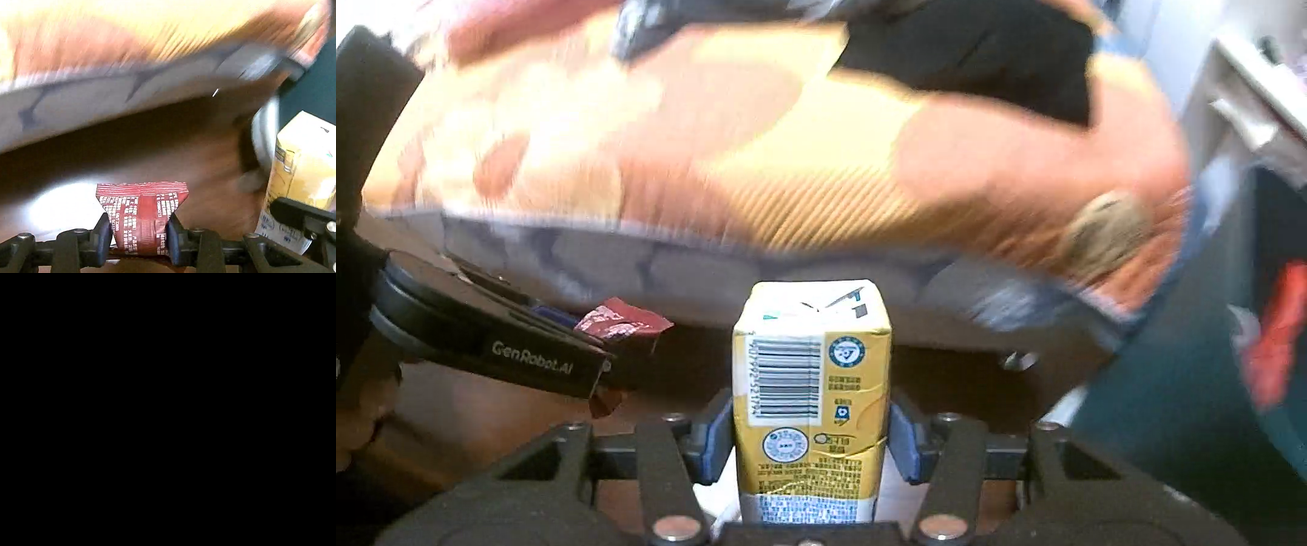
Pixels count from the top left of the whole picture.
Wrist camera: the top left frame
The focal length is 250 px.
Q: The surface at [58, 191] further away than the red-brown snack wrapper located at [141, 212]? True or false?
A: True.
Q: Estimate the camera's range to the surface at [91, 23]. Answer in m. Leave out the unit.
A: 0.181
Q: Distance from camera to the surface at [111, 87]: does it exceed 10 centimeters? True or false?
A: True.
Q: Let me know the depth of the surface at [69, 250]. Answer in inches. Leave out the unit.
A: 3.1
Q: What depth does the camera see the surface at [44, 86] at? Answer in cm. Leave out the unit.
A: 19.9
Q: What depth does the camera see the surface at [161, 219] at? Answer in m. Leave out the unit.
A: 0.129
